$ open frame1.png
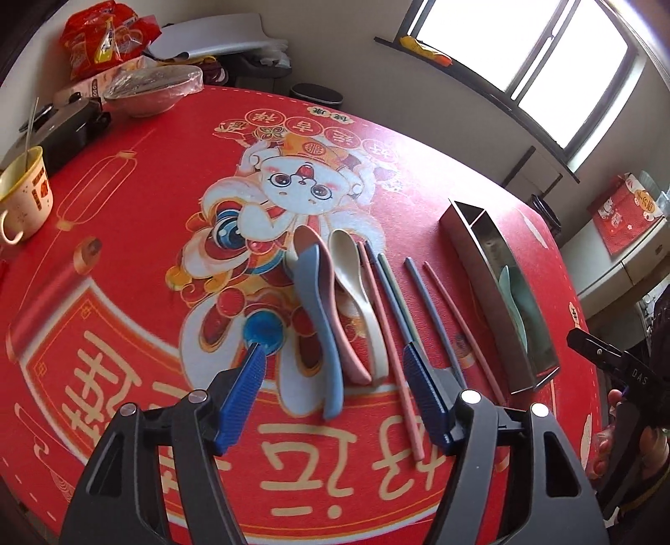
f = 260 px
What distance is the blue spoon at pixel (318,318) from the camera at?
19.6 cm
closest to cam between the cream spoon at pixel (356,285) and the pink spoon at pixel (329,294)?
the pink spoon
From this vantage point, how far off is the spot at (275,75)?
74.3 cm
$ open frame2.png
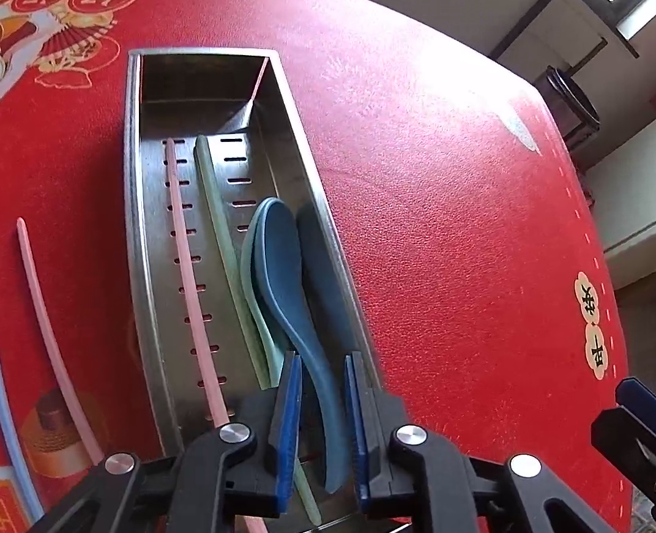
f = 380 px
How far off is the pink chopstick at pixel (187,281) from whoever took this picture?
17.8 cm
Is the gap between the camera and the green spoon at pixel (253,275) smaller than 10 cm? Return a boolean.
false
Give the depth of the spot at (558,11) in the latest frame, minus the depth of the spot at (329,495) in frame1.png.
76.3 cm
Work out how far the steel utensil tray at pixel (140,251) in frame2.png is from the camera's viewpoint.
13.8 cm
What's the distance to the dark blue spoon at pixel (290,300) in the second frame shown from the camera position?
17.8 cm
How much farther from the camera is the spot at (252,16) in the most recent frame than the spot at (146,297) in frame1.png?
11.5 cm
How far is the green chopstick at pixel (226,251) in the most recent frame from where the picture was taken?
19.3 cm
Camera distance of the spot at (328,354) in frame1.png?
18.8 cm
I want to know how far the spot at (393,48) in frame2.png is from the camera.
35.6 cm
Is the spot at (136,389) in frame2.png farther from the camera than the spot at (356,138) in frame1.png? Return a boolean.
false
